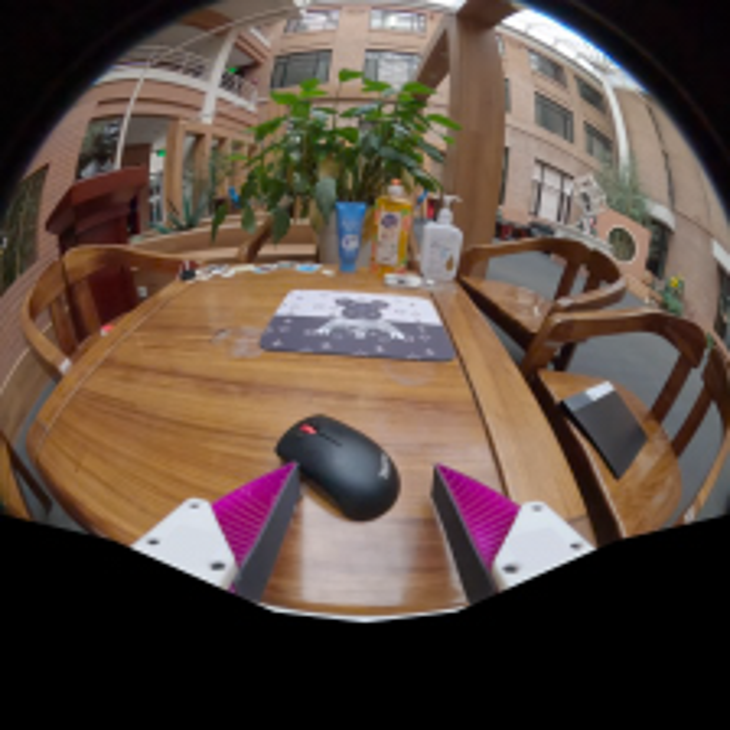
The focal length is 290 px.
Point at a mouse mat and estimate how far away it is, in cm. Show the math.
Location: (356, 324)
Edge pixels: (276, 319), (445, 329)
Apparent size = sqrt((445 - 276)^2 + (329 - 319)^2) = 169 px
True size ≈ 25.3 cm
Depth = focal length * true size / apparent size = 290 * 25.3 / 169 = 43.4 cm
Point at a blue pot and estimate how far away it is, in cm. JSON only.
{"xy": [350, 233], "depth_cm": 58.1}
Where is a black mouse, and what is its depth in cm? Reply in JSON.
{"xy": [337, 464], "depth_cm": 18.3}
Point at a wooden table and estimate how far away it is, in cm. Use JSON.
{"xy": [164, 408], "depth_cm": 23.8}
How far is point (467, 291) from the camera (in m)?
1.190
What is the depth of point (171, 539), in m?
0.067
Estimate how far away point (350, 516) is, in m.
0.174
